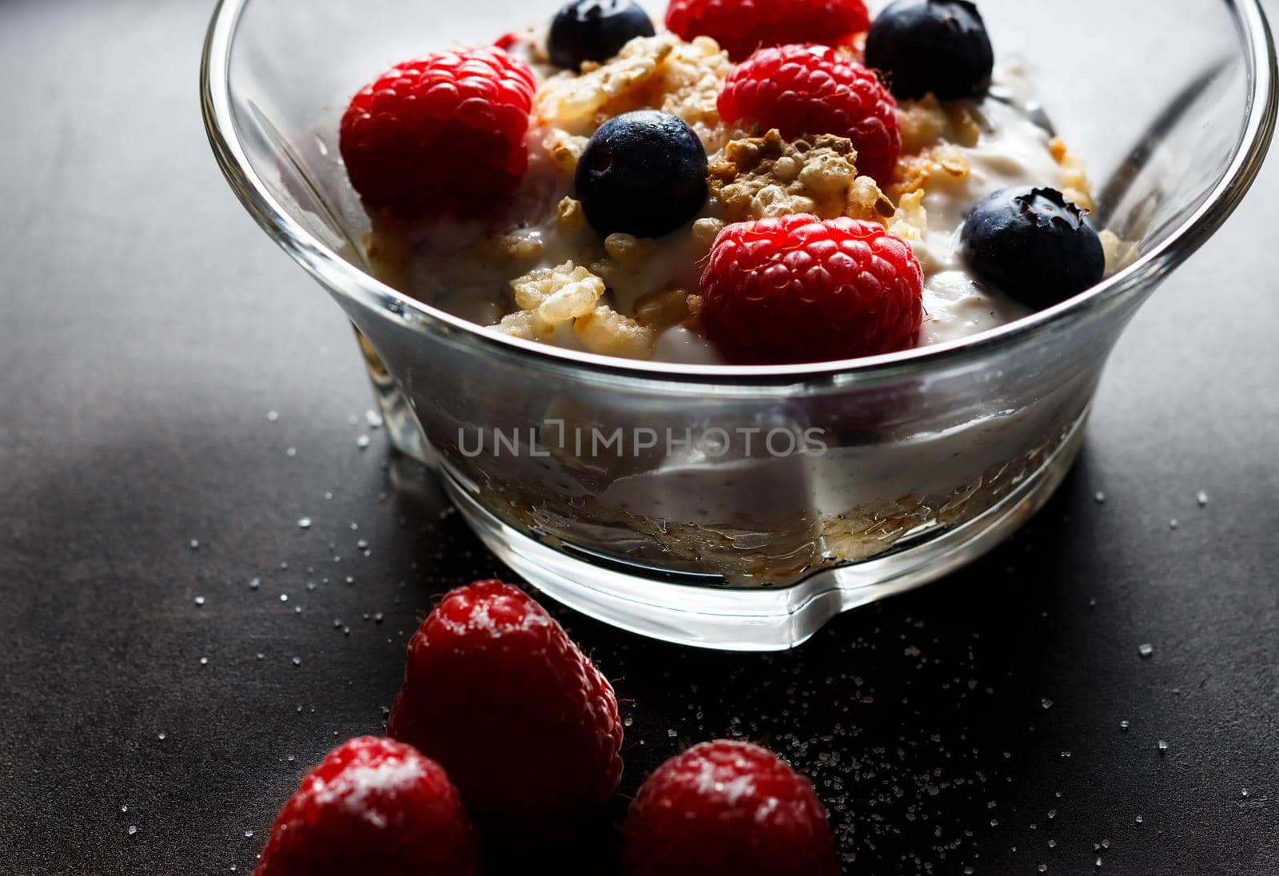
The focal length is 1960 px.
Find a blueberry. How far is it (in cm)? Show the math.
Pixel: (1033, 246)
Edge pixels: (965, 220), (1104, 272)
Size in the image = √((1104 - 965)² + (272 - 220)²) = 148 px
Real size ≈ 1.5 cm
Distance = focal length · real size / size in the image = 1960 · 1.5 / 148 = 19.9 cm
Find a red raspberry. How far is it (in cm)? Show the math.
Pixel: (511, 709)
Edge pixels: (436, 607), (585, 814)
Size in the image = √((585 - 436)² + (814 - 607)²) = 255 px
Real size ≈ 2.4 cm
Distance = focal length · real size / size in the image = 1960 · 2.4 / 255 = 18.4 cm
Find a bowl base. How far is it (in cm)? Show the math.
Pixel: (752, 605)
Edge pixels: (507, 564), (1049, 498)
Size in the image = √((1049 - 507)² + (564 - 498)²) = 546 px
Real size ≈ 6.0 cm
Distance = focal length · real size / size in the image = 1960 · 6.0 / 546 = 21.5 cm
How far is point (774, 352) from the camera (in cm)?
18.9
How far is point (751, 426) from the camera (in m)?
0.18
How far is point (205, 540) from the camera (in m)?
0.23
